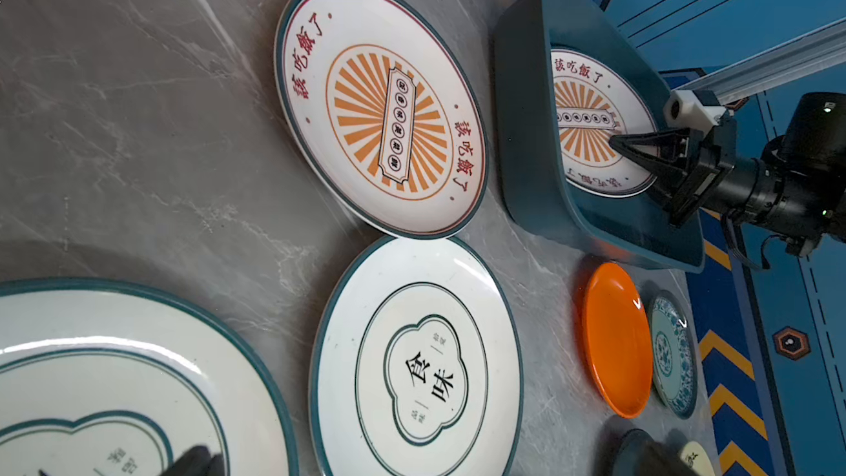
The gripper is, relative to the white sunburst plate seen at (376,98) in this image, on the right.
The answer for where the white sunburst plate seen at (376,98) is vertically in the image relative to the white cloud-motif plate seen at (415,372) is up.
